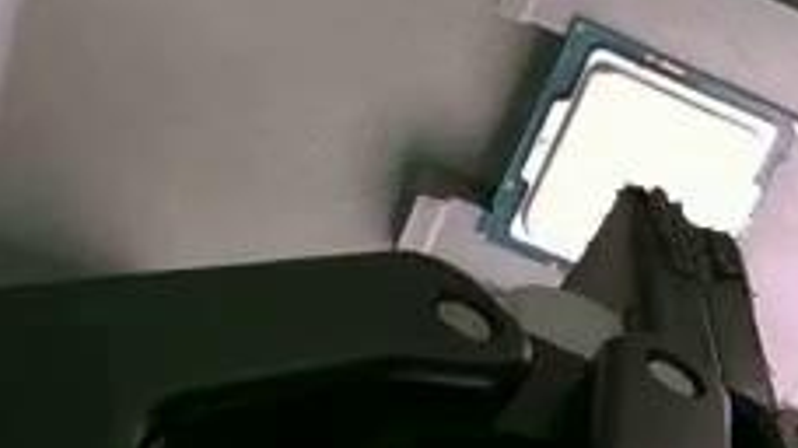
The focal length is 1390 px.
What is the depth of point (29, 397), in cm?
8.5
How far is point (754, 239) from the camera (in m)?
0.225
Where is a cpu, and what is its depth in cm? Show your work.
Location: (645, 148)
Edges: (524, 122), (743, 226)
Size in pixels = sqrt((743 - 524)^2 + (226 - 122)^2) = 242 px
Physical size: about 3.6 cm
Distance = focal length * physical size / size in pixels = 1390 * 3.6 / 242 = 20.7 cm
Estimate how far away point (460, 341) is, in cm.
11.3
